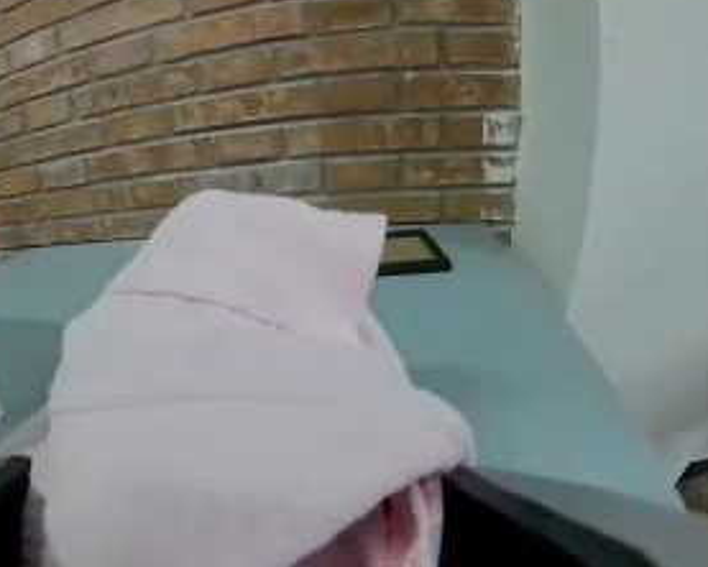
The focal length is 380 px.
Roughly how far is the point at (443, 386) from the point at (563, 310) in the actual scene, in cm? 26.4 centimetres.
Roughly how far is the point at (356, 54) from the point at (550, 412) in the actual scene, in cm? 49.6 centimetres.
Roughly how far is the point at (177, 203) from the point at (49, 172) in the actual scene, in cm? 27.5 centimetres.
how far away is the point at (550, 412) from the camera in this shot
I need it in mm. 299 millimetres.
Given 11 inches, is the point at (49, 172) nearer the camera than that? No.
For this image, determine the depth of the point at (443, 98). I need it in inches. 21.9 inches.
